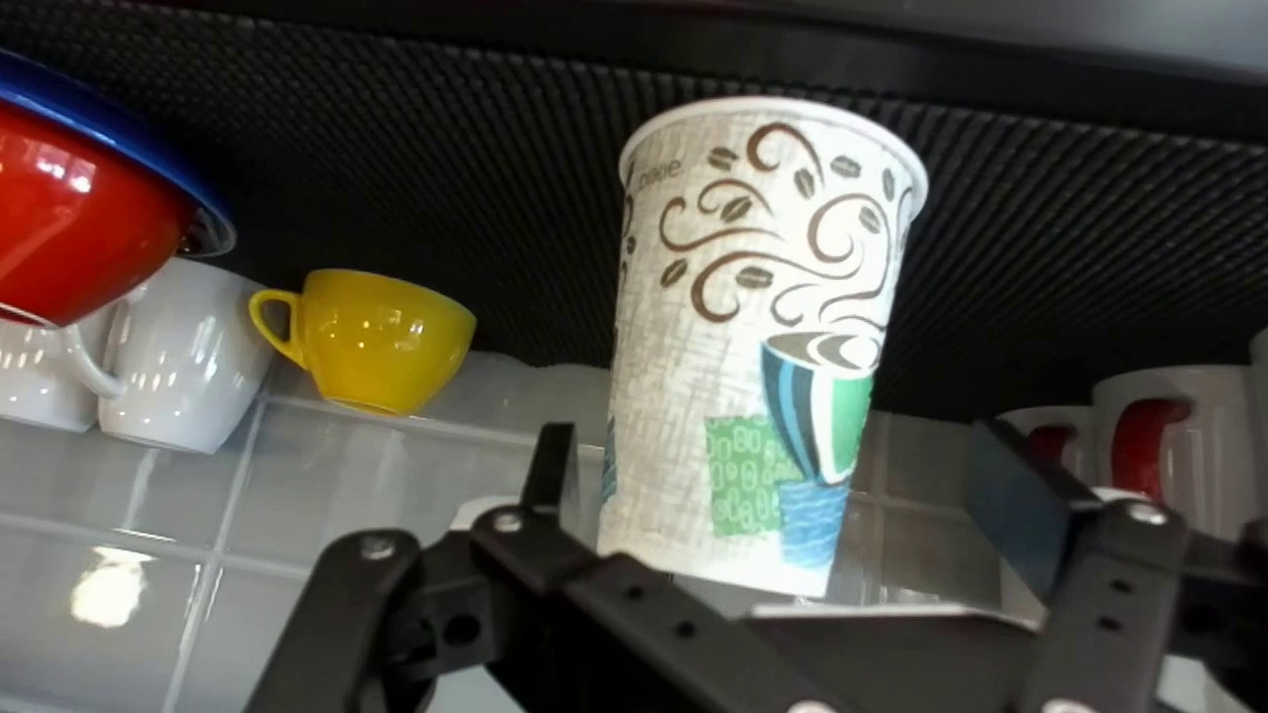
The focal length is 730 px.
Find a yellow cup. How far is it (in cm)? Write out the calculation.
Position in the image: (386, 343)
Edge pixels: (248, 307), (459, 366)
Size in the image = sqrt((459 - 248)**2 + (366 - 307)**2) = 219 px
Actual size ~ 11.7 cm
Depth = focal length * actual size / size in the image = 730 * 11.7 / 219 = 39.0 cm
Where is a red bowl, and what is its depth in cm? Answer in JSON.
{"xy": [79, 228], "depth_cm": 23.7}
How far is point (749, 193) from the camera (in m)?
0.172
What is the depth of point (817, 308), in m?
0.169
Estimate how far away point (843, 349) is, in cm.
17.2
